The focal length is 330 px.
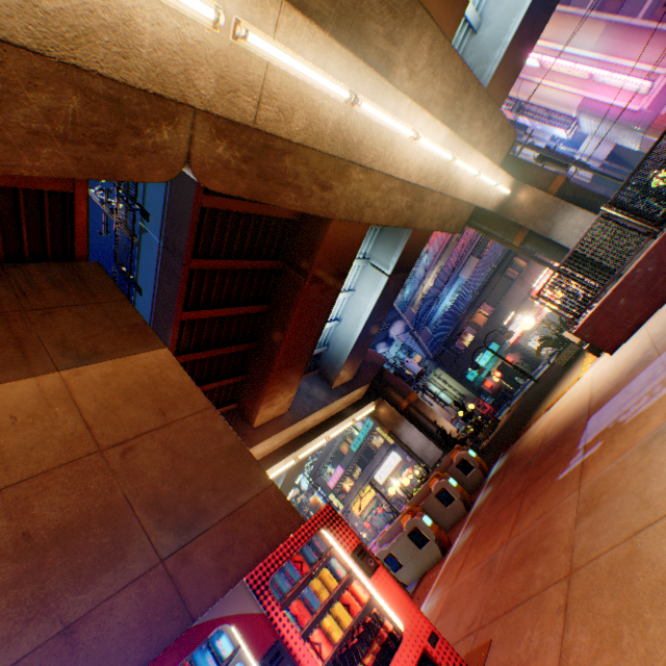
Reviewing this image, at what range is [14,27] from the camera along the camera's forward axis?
113 inches

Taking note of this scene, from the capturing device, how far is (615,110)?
22.1 meters

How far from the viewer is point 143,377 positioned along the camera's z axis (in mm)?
5074

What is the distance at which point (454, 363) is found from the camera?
103 ft

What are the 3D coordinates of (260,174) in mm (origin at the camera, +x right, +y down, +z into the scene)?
(-1494, -3278, 6879)

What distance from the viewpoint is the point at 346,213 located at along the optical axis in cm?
872

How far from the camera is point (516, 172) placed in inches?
601

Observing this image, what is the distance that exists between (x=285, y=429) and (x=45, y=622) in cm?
1243

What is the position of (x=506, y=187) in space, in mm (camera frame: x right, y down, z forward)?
(7606, -6372, 14617)

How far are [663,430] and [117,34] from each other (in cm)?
695

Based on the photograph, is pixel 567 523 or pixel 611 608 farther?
pixel 567 523

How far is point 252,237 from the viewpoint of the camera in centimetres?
1035

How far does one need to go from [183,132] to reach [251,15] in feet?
7.59

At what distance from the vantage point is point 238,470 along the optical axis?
444 centimetres

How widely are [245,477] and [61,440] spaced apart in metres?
2.18

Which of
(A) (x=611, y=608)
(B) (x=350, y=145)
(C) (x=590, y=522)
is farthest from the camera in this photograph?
(B) (x=350, y=145)

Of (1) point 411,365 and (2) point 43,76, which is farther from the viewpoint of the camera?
(1) point 411,365

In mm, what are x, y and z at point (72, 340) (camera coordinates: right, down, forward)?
(-4015, 120, 5129)

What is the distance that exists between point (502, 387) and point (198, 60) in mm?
32579

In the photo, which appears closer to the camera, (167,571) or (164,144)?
(167,571)

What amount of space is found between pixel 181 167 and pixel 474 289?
2778 cm

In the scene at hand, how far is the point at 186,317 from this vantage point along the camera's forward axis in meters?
10.1

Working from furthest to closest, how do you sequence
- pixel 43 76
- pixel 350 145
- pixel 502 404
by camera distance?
pixel 502 404
pixel 350 145
pixel 43 76
